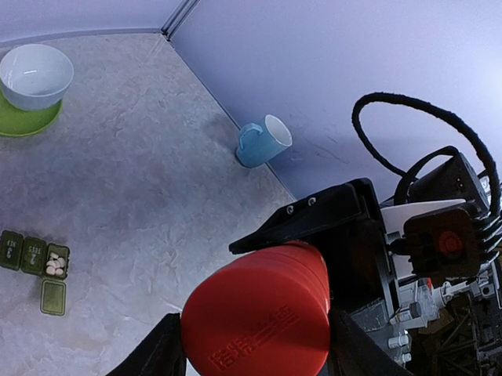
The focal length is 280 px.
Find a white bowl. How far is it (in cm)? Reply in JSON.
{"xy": [35, 74], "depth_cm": 31.0}
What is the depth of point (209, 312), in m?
0.082
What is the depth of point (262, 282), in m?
0.083
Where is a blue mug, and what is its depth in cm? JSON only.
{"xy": [263, 141], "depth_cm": 55.5}
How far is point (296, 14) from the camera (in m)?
0.574
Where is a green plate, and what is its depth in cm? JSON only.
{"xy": [31, 124], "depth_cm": 30.9}
